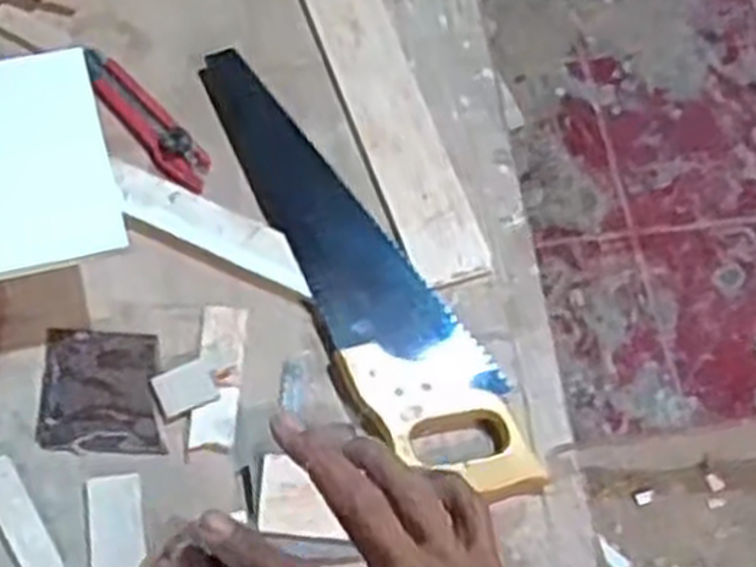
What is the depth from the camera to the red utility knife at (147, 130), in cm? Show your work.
Edges: (84, 52), (204, 187)
Actual span across the view ≈ 14.1 cm
Span in pixels = √((204 − 84)² + (187 − 52)²) = 181 px
Focal length ≈ 1030 px
Depth = focal length × actual span ÷ span in pixels = 1030 × 14.1 ÷ 181 = 80.2 cm
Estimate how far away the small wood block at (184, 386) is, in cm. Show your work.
Edges: (155, 399), (214, 373)
Actual span across the view ≈ 4.6 cm
Span in pixels = √((214 − 155)² + (399 − 373)²) = 64 px
Depth = focal length × actual span ÷ span in pixels = 1030 × 4.6 ÷ 64 = 74.0 cm
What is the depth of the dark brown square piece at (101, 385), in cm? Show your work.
Edges: (35, 429), (161, 429)
Actual span across the view ≈ 9.0 cm
Span in pixels = 161 − 35 = 126 px
Depth = focal length × actual span ÷ span in pixels = 1030 × 9.0 ÷ 126 = 73.6 cm
